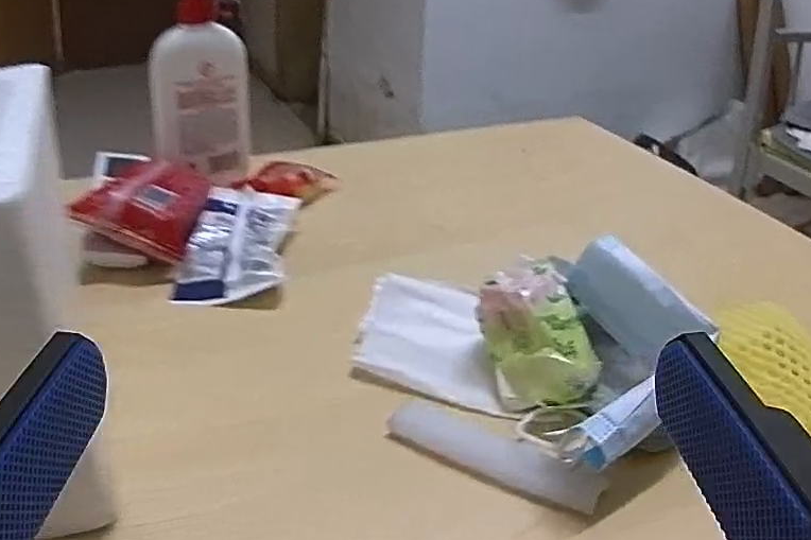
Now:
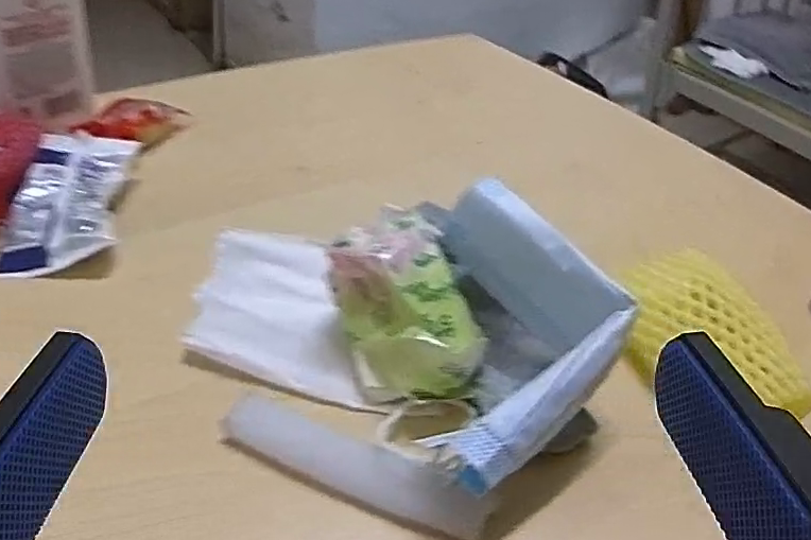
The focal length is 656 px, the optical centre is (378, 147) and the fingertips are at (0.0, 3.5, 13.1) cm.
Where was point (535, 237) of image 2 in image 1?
[642, 281]
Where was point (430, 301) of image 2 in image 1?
[559, 330]
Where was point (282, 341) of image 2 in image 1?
[435, 362]
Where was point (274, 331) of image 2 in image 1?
[428, 354]
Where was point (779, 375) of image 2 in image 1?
out of view
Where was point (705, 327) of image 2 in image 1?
[774, 358]
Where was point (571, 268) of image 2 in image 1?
[670, 305]
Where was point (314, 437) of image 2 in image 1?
[463, 434]
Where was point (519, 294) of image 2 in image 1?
[627, 327]
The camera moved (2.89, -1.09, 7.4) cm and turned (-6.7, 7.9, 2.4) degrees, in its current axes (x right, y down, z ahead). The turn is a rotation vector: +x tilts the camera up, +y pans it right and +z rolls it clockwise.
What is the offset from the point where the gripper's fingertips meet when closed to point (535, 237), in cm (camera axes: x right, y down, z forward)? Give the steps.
Match in image 1: (642, 281)
Lens distortion: too large to triangulate
Depth ≈ 25.5 cm
Right of the camera ≈ 6.3 cm
Down from the camera ≈ 3.6 cm
Offset = (right, down, depth) − fingertips = (6.3, 3.6, 25.5) − (0.0, 3.5, 13.1) = (6.3, 0.1, 12.4) cm
Between the fingers? no
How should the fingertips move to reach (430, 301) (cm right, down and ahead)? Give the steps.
Match in image 1: (559, 330)
Lens distortion: too large to triangulate
Depth ≈ 26.1 cm
Right of the camera ≈ 2.1 cm
Down from the camera ≈ 6.3 cm
Offset = (right, down, depth) − fingertips = (2.1, 6.3, 26.1) − (0.0, 3.5, 13.1) = (2.1, 2.8, 13.0) cm
Between the fingers? no
